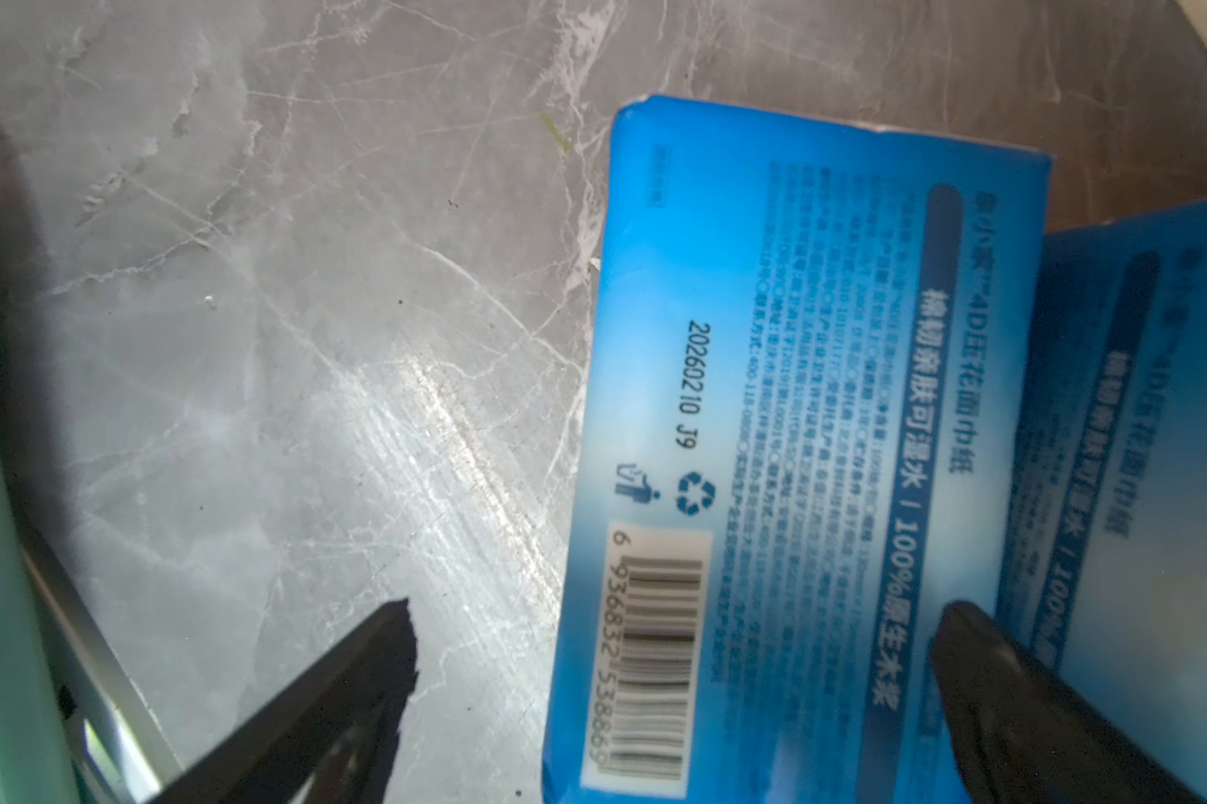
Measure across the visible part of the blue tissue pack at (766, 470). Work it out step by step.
True span ≈ 7.9 cm
Edge pixels: (581, 450), (1008, 497)
Span in the image = √((1008 - 581)² + (497 - 450)²) = 430 px
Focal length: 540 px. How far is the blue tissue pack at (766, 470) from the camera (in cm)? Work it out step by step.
Depth = focal length × true span / span in the image = 540 × 7.9 / 430 = 9.9 cm
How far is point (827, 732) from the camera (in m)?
0.10
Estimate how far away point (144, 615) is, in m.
0.17
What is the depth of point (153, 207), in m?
0.17
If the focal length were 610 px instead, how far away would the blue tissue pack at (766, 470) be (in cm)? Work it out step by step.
Depth = focal length × true span / span in the image = 610 × 7.9 / 430 = 11.2 cm
